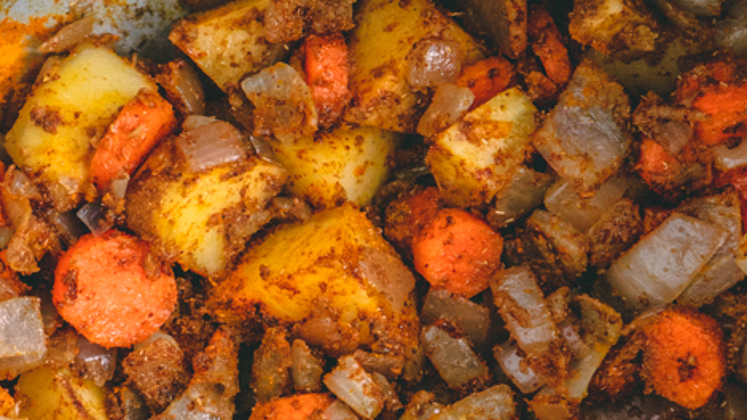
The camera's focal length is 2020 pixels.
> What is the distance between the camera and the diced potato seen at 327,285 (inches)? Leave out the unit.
14.3
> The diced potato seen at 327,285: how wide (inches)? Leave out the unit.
1.3
